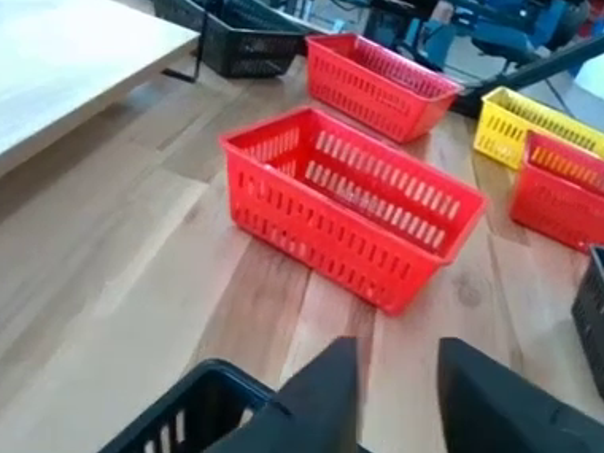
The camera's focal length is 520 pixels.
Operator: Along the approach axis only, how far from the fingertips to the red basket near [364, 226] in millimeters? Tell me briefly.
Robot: 182 mm more.
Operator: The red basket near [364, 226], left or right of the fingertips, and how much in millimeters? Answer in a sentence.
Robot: It comes to 8 mm left.
